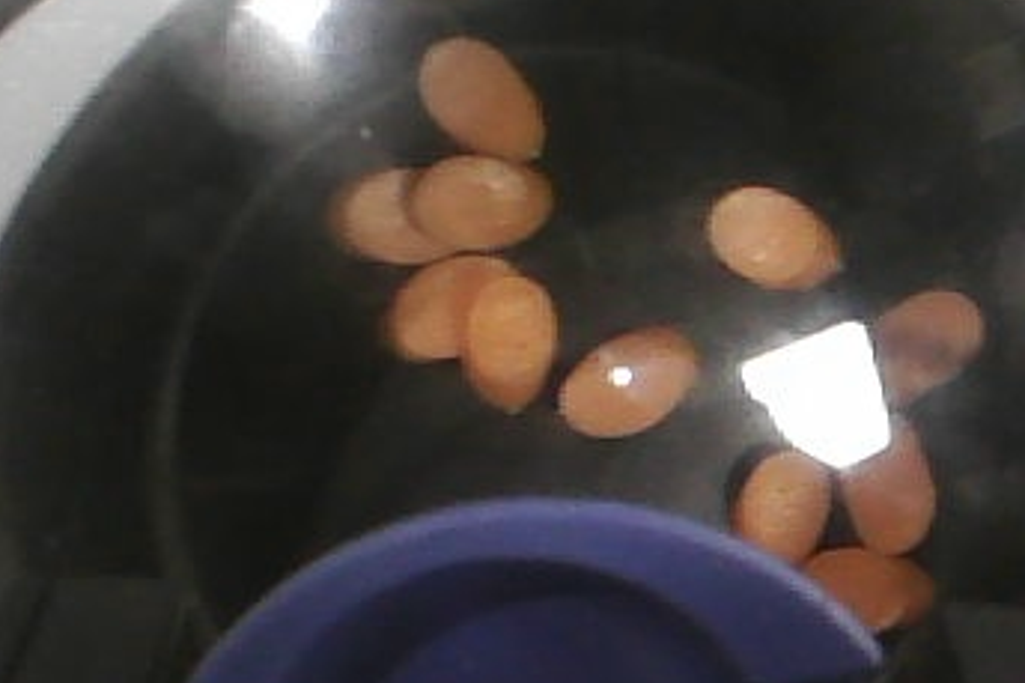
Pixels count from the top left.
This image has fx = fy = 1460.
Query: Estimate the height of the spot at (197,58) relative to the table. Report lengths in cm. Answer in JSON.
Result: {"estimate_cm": 2.8}
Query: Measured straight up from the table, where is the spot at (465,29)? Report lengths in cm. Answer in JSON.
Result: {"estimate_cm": 2.1}
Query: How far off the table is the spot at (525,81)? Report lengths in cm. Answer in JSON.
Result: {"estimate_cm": 1.6}
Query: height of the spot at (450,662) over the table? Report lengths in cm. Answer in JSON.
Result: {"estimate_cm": 16.5}
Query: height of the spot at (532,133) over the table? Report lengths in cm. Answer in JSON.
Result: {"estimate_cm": 1.7}
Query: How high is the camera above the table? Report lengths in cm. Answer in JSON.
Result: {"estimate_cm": 26.9}
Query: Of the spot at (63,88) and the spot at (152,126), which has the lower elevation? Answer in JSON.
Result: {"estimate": "spot at (63,88)"}
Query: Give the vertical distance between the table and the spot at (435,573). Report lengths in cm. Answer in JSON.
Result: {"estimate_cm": 16.6}
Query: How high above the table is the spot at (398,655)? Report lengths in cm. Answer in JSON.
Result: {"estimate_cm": 16.5}
